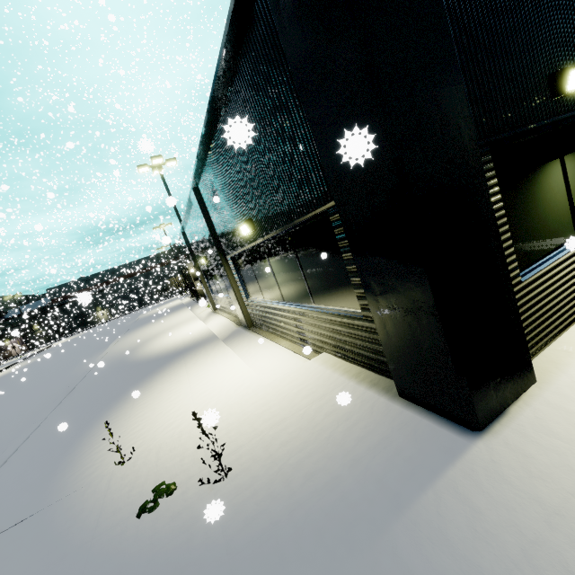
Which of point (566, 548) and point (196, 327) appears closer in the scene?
point (566, 548)

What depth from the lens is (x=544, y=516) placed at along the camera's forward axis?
1.81 m

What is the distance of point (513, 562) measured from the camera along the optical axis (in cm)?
165

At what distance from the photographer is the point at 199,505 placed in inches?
114

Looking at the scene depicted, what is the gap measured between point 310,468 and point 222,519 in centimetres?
91

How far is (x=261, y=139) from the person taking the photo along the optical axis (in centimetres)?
441

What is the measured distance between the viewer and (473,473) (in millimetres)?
2223

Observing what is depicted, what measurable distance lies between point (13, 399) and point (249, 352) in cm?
1415

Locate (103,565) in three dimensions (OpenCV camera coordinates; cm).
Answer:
(-168, 254, 262)

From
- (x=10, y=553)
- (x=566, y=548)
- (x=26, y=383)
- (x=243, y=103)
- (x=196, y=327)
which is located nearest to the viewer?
(x=566, y=548)

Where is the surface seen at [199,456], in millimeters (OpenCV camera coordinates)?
(-1124, 2172, 3688)

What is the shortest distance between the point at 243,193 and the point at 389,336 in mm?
4271

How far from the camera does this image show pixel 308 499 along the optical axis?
2516mm

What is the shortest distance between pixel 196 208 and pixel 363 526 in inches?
384

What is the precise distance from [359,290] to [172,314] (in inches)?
874

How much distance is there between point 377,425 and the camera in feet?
10.1

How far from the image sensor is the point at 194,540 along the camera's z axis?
254 centimetres

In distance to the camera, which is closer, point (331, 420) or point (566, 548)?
point (566, 548)

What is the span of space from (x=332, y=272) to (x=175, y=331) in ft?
39.1

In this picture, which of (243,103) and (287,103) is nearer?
(287,103)

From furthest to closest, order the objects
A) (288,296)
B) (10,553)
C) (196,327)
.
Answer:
(196,327), (288,296), (10,553)

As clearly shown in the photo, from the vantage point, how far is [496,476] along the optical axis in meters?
2.14

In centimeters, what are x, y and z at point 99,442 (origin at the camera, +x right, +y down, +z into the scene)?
(-338, 278, 516)
